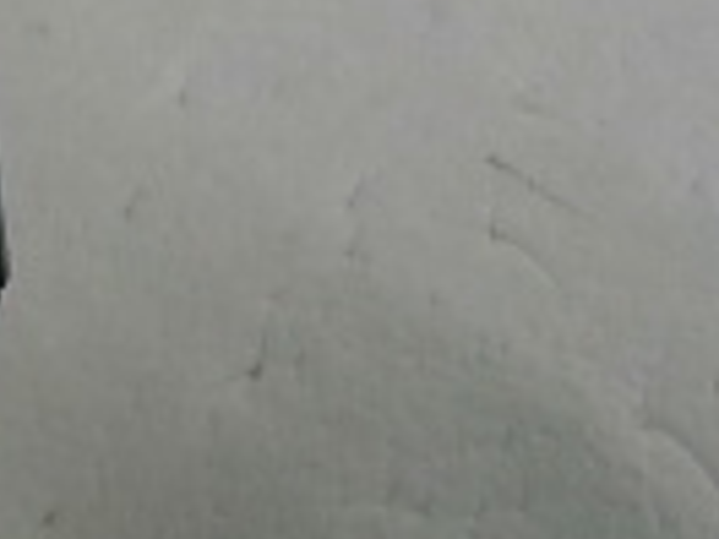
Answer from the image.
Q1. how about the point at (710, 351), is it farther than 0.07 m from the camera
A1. yes

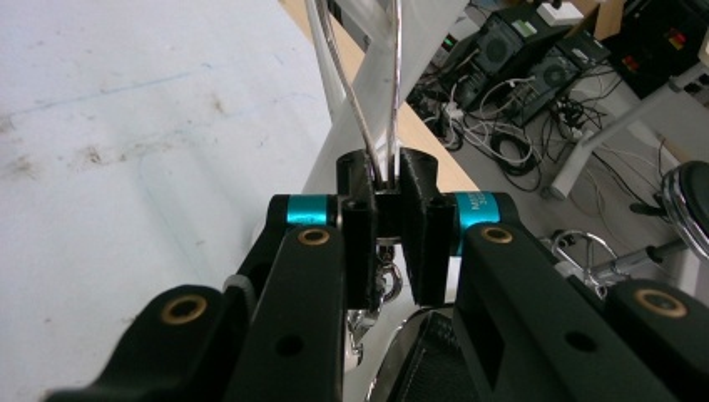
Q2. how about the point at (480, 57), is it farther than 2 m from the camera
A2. no

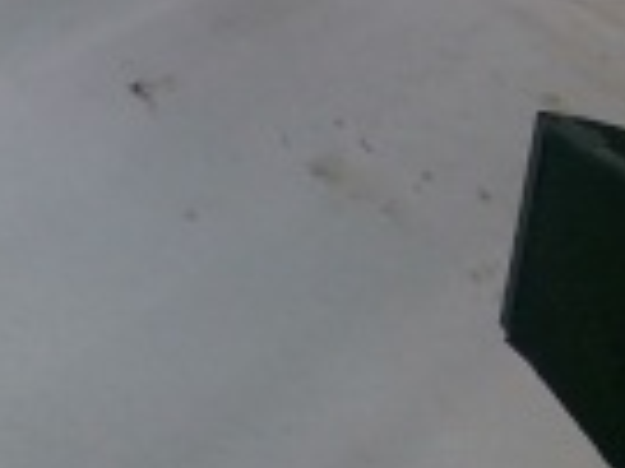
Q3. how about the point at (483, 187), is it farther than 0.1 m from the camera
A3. yes

